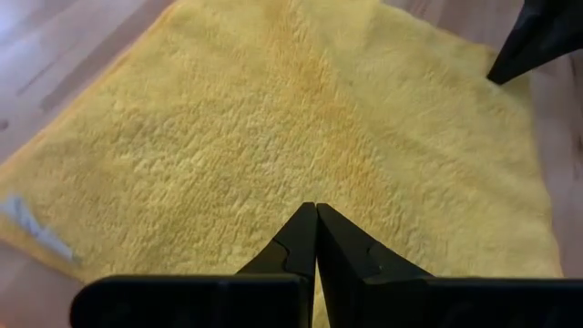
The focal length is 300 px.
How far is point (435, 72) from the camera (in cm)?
22.8
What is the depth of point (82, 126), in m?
0.147
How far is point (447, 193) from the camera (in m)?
0.183
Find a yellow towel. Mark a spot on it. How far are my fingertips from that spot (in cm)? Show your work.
Where the fingertips would meet: pixel (320, 218), depth: about 11.0 cm
Yellow towel: pixel (276, 104), depth: about 18.0 cm
Forward = object depth - fingertip depth = 18.0 - 11.0 = 7.0 cm
Right of the fingertips: about -2.0 cm
Down from the fingertips: about -5.7 cm
Total distance = sqrt(forward^2 + right^2 + down^2) = sqrt(7.0^2 + (-2.0)^2 + (-5.7)^2) = 9.2 cm
